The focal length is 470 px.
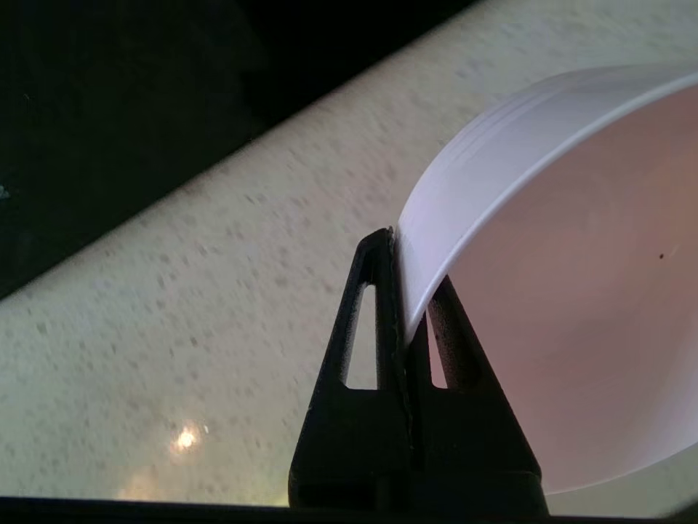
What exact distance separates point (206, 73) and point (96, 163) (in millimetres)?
50

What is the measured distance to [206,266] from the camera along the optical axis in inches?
7.36

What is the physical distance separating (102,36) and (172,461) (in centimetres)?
17.4

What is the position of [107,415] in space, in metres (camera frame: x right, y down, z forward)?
(-0.104, 0.066, 0.200)

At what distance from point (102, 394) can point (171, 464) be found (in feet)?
0.151

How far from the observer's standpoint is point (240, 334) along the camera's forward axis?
198 mm

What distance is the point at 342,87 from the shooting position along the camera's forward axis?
17.4 centimetres

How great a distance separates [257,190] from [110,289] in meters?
0.070

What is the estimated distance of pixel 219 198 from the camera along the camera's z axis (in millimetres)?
180

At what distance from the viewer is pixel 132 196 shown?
172mm

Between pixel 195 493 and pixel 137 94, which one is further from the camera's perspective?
pixel 195 493

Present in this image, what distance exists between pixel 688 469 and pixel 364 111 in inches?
10.46

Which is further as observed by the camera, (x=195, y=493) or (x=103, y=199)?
(x=195, y=493)

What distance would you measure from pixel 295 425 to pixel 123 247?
111 mm

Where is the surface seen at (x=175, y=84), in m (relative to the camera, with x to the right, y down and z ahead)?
(-0.060, -0.061, 0.162)

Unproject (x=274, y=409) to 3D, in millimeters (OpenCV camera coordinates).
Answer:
(-34, 66, 211)

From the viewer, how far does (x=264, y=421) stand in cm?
21.3

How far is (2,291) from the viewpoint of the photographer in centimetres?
17.6

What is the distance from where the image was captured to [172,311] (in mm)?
191

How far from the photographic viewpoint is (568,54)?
18.2cm
